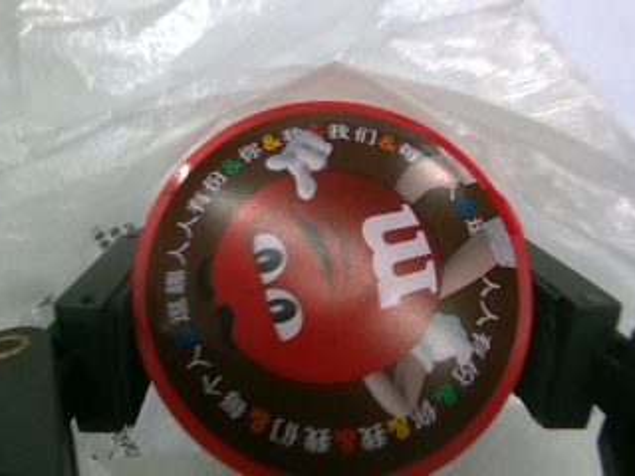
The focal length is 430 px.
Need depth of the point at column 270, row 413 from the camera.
6.9 cm
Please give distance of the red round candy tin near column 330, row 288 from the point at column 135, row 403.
4.0 cm
